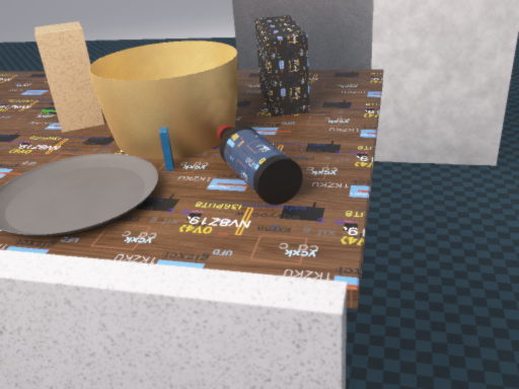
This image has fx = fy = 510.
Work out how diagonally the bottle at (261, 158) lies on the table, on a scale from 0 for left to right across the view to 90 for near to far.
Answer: 66°
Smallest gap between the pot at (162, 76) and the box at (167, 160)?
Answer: 1.6 centimetres
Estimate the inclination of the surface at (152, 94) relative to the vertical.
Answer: 3°
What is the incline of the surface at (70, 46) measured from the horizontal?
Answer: 90°
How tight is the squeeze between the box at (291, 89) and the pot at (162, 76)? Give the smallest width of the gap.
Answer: 5.9 centimetres
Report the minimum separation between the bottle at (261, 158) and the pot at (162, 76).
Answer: 1.8 centimetres
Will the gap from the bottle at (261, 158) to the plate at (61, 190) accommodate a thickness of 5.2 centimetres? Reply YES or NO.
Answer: YES
